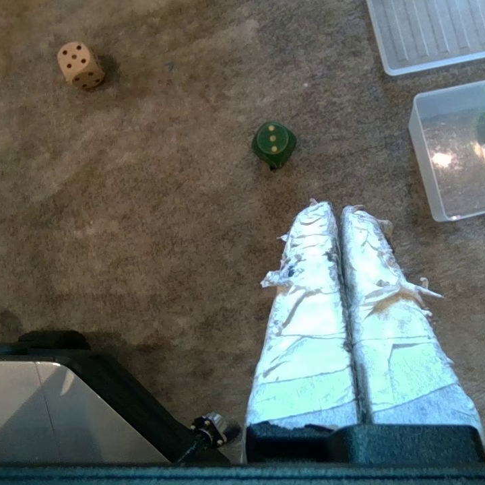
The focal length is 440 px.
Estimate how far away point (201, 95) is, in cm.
67.8
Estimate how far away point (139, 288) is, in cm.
65.0
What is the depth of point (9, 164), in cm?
67.2
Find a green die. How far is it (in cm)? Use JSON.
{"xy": [275, 140], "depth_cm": 61.5}
